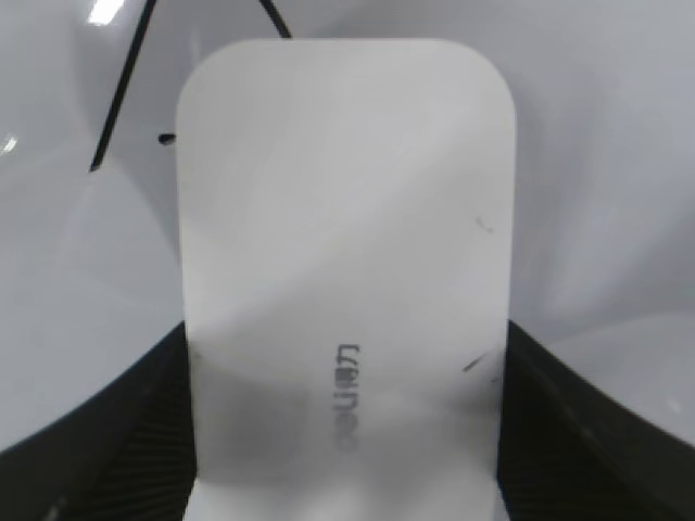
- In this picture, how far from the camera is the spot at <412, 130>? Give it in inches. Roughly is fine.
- Approximately 4 inches.
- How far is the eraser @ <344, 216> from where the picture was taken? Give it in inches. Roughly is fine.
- Approximately 4 inches.
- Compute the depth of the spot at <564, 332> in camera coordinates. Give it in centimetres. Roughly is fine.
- Approximately 15 centimetres.
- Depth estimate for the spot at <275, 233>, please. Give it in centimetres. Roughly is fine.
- Approximately 10 centimetres.
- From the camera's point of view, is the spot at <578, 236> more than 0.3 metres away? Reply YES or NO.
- NO.
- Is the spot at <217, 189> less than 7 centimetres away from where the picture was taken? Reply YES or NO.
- NO.
